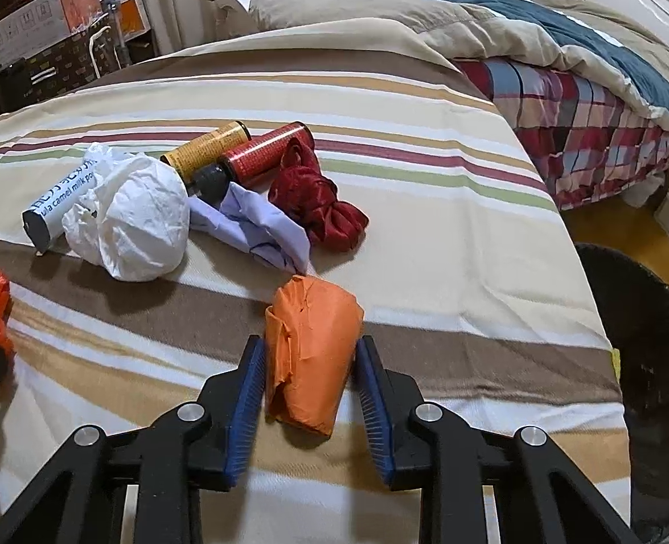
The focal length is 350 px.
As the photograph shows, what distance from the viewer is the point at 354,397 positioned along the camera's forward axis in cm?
11.9

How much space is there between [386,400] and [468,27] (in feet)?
1.62

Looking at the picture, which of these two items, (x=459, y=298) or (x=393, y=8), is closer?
(x=459, y=298)

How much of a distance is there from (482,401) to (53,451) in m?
0.17

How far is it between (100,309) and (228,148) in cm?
11.2

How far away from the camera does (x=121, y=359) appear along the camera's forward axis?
122mm

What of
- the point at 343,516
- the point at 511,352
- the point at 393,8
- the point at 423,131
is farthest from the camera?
the point at 393,8

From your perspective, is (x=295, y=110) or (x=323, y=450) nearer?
(x=323, y=450)

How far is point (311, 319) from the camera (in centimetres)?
11.6

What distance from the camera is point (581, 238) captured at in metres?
1.08

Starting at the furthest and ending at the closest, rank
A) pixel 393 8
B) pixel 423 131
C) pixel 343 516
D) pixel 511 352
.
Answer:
pixel 393 8 > pixel 423 131 > pixel 511 352 > pixel 343 516

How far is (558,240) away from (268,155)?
0.555 feet

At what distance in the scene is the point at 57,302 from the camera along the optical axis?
0.446 ft

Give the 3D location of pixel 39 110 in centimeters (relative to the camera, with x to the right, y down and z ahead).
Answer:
(-36.5, -19.9, 28.5)

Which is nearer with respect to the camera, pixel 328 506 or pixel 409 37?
pixel 328 506

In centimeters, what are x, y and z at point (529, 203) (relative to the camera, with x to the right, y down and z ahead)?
(11.9, -4.0, 18.7)

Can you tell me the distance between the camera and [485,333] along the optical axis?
13.4cm

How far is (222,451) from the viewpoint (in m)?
0.07

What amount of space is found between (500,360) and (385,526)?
0.08 m

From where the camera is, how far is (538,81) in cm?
45.3

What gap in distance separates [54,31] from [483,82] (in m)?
1.14

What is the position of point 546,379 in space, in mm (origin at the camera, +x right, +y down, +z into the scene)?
(87, 44, 120)

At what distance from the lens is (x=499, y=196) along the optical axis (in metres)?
0.19
